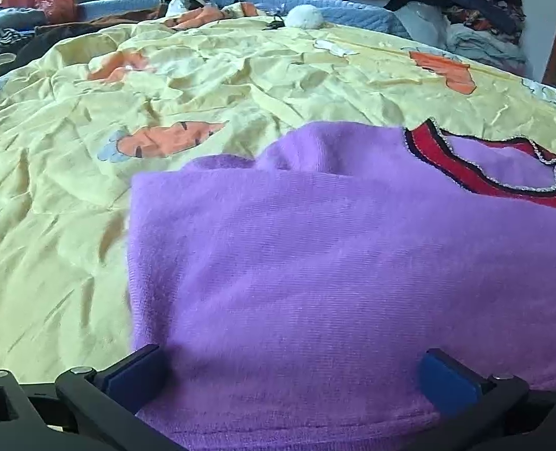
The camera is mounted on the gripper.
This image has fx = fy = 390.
pixel [544, 397] vs pixel [225, 376] farther ... pixel [225, 376]
pixel [157, 333] to pixel [544, 397] straight line ... 13.4 centimetres
camera range to pixel [157, 333] ... 14.2 centimetres
distance between pixel [508, 284] and pixel [91, 303] ... 20.0 centimetres
depth to pixel [91, 303] ... 16.3 centimetres
distant one of pixel [508, 284], pixel [458, 118] ... pixel [458, 118]
